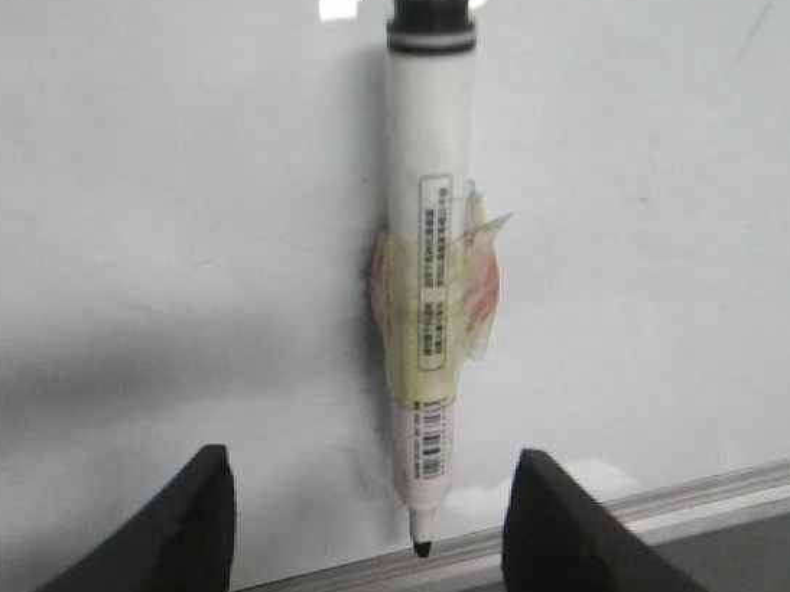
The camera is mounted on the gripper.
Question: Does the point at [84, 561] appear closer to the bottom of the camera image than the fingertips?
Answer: yes

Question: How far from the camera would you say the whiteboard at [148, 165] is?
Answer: 6.0 inches

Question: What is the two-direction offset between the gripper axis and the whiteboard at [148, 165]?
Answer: 1.8 inches left; 1.8 inches up

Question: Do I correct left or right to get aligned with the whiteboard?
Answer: left

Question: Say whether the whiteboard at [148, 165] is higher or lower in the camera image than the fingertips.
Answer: higher

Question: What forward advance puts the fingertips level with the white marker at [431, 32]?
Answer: 1.1 inches

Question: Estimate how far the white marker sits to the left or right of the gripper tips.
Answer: 0.4 inches right

